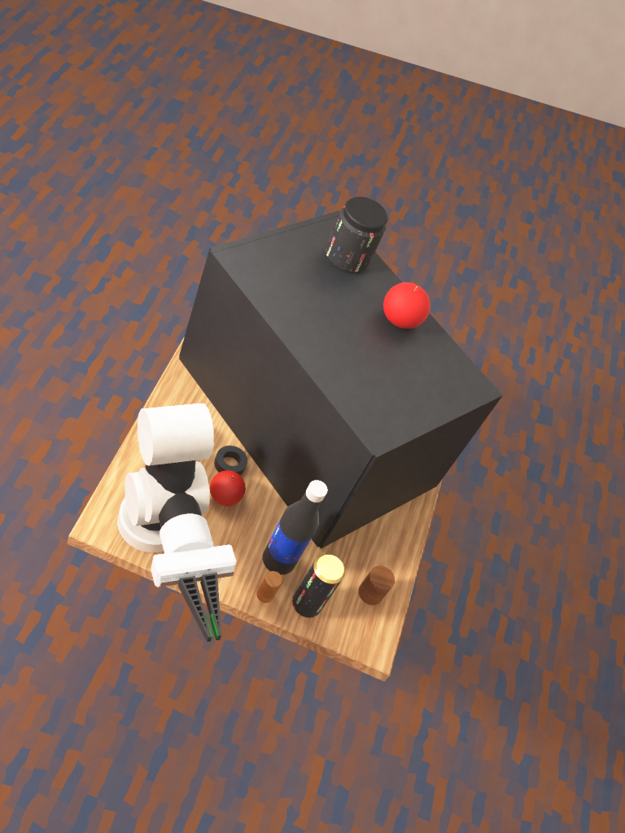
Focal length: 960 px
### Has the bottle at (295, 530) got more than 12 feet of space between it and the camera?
No

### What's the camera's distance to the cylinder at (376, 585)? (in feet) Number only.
5.3

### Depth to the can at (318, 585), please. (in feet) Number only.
5.0

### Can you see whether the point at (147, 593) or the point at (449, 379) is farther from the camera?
point at (147, 593)

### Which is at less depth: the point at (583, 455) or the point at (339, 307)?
point at (339, 307)

